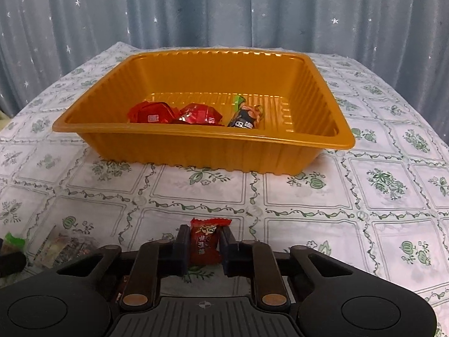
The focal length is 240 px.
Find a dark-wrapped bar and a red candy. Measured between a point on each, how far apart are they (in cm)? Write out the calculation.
Dark-wrapped bar: pixel (244, 117), depth ≈ 24.6 cm
Red candy: pixel (207, 242), depth ≈ 12.9 cm
Gap in the image plane ≈ 10.7 cm
Depth gap = 24.6 - 12.9 = 11.7 cm
Distance = sqrt(gap in the image plane^2 + depth gap^2) = sqrt(10.7^2 + 11.7^2) = 15.9 cm
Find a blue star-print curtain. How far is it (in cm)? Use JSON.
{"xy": [205, 3], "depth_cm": 58.4}
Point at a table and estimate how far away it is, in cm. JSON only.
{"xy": [395, 209], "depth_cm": 17.2}
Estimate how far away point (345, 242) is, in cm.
15.8
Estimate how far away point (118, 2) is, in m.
0.575
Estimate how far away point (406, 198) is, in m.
0.179
